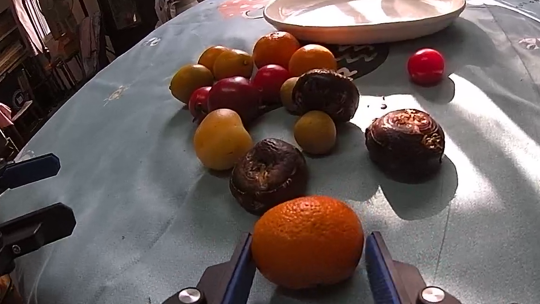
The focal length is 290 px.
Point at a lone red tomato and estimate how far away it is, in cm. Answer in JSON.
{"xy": [425, 66], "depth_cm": 20.9}
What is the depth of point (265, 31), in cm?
36.5
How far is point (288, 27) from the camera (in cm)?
27.1
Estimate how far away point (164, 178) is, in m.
0.190
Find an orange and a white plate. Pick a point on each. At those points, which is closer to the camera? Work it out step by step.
Orange: pixel (309, 241), depth: about 9.8 cm
White plate: pixel (439, 15), depth: about 23.7 cm
Depths: 9.8 < 23.7
Closer: orange
